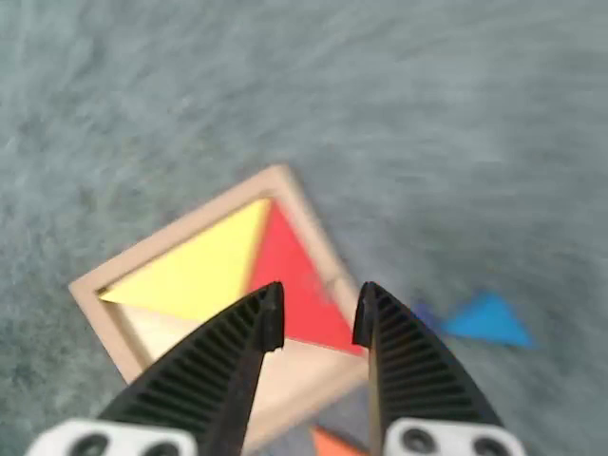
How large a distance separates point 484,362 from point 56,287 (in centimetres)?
23.5

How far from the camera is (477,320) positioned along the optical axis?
228 millimetres

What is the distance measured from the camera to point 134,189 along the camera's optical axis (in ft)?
0.749

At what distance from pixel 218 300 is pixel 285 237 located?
49mm

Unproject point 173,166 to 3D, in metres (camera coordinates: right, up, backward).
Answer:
(-0.075, 0.033, -0.229)

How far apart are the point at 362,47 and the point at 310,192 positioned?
83 millimetres

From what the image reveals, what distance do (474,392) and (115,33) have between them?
0.776 feet

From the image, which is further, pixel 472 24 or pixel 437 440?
pixel 472 24

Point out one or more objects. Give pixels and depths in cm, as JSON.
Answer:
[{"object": "red triangle", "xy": [290, 271], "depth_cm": 22.4}, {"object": "wooden tray", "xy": [290, 177], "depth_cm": 23.1}]

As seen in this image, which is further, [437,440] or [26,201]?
[26,201]

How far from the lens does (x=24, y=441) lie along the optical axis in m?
0.228

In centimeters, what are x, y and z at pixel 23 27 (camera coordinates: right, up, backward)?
(-15.2, 10.6, -22.3)

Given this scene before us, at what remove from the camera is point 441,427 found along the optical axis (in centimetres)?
7.6

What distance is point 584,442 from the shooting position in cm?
24.1

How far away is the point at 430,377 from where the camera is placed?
0.300 feet

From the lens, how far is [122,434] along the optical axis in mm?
72

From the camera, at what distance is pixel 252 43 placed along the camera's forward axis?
0.750 ft
